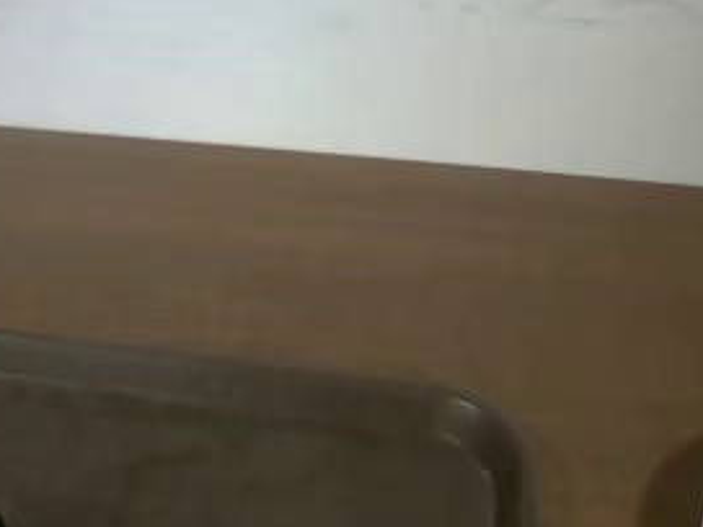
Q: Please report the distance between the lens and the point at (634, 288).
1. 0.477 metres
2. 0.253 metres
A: 1
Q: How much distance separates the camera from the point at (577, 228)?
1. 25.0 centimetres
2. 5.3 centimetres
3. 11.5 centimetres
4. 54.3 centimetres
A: 4
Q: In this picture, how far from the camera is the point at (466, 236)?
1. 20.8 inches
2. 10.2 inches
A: 1
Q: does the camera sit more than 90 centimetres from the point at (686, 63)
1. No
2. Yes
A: 1
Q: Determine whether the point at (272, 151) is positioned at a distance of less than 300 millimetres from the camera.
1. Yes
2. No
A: 2
